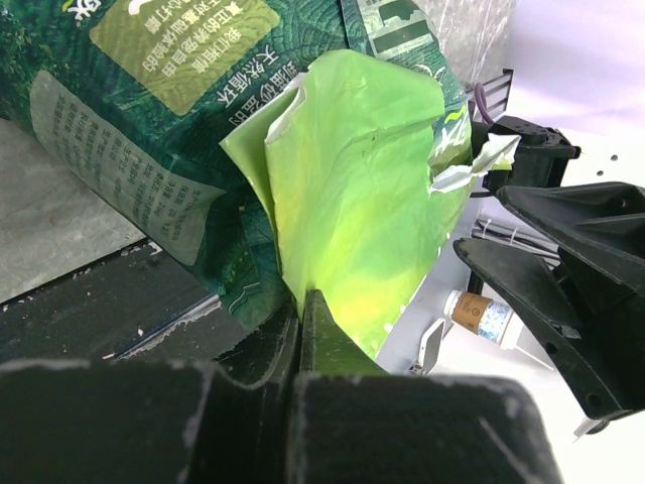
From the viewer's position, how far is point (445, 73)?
0.190 meters

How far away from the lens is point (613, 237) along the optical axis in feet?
0.658

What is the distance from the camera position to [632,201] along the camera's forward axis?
212 millimetres

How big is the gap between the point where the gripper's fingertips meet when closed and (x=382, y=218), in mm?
53

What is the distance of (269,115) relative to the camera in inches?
3.95

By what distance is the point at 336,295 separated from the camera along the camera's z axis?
0.162 metres

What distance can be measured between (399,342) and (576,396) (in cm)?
46.0

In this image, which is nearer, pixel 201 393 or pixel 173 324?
pixel 201 393

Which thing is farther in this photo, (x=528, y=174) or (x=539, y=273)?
(x=528, y=174)

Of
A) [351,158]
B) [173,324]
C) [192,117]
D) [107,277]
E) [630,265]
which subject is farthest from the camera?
[173,324]

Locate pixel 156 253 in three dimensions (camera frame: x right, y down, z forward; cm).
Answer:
(-10.0, 0.5, 24.0)

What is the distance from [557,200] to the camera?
208mm

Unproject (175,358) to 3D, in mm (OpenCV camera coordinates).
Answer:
(-102, 80, 276)

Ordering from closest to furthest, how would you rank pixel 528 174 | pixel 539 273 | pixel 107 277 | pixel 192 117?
1. pixel 192 117
2. pixel 107 277
3. pixel 539 273
4. pixel 528 174

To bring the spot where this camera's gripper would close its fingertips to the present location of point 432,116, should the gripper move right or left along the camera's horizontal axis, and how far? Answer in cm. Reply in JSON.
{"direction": "right", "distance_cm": 5.4}

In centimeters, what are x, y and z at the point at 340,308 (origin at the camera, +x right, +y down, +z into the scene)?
(0.8, 2.6, 16.4)

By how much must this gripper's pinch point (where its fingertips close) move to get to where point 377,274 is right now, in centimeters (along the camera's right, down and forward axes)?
(3.1, -0.4, 2.9)

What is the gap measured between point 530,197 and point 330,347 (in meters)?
0.165

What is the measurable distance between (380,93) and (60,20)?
9.9cm

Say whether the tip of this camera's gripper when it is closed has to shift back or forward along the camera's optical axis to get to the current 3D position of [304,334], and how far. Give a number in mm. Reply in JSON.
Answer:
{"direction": "back", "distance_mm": 54}

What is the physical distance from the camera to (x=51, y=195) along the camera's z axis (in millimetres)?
185

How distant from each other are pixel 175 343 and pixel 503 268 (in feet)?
0.718

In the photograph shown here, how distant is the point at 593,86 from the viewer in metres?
0.623

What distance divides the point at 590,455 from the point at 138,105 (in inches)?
42.04

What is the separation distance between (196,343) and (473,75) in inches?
20.16

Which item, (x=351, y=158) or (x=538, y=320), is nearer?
(x=351, y=158)

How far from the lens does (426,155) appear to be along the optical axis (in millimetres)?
188
